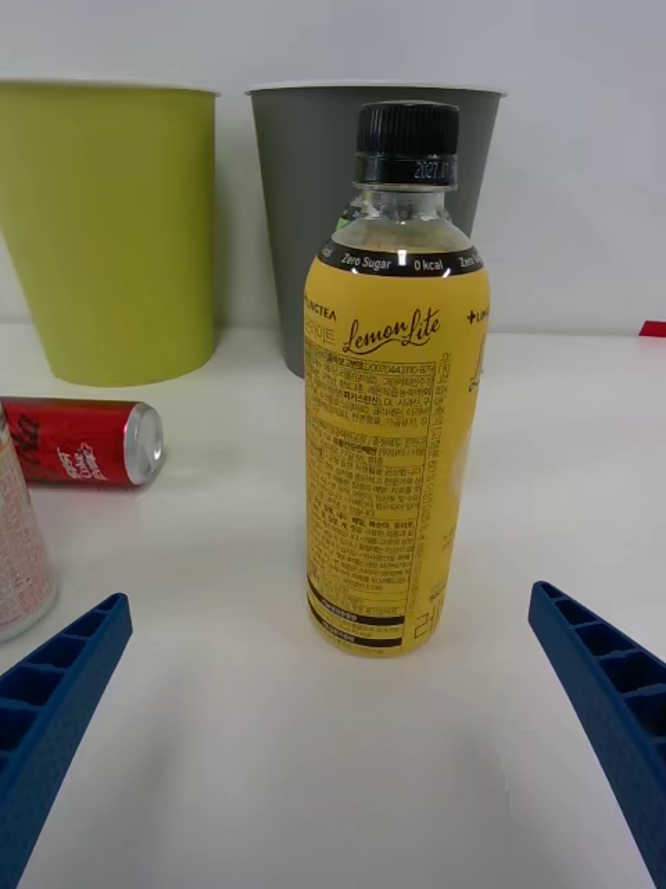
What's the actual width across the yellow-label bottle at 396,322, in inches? Close to 2.3 in.
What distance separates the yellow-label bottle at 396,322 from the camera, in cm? 16.0 cm from the camera.
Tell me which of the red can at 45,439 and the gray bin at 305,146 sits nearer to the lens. That's the red can.
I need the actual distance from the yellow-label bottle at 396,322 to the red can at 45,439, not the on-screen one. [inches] About 10.2 in.
